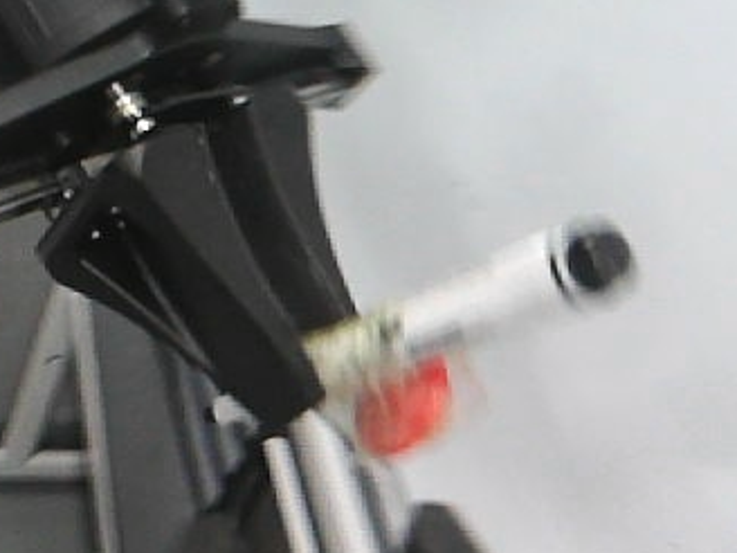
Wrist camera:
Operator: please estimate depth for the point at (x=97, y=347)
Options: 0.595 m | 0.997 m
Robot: 0.997 m
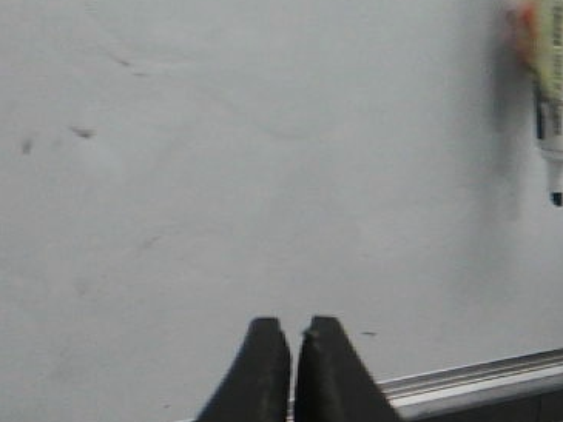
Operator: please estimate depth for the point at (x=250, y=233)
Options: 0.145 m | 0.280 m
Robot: 0.280 m
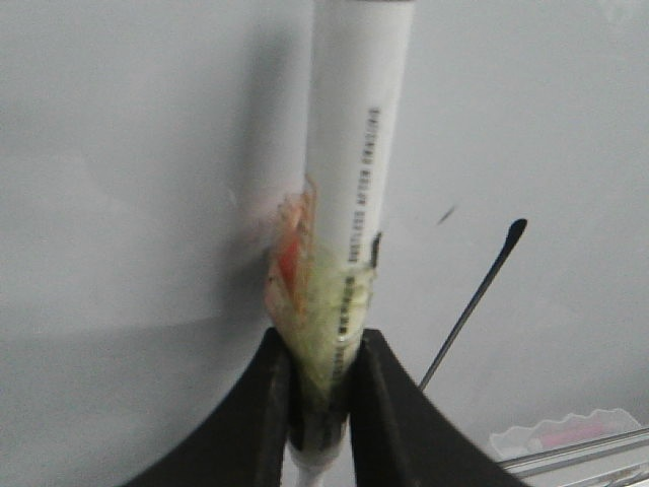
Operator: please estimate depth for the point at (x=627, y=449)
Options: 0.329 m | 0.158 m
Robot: 0.329 m
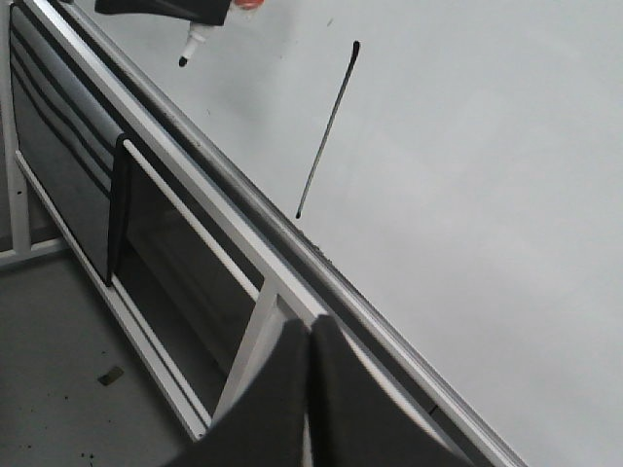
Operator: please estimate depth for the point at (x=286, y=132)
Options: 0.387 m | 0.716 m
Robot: 0.387 m
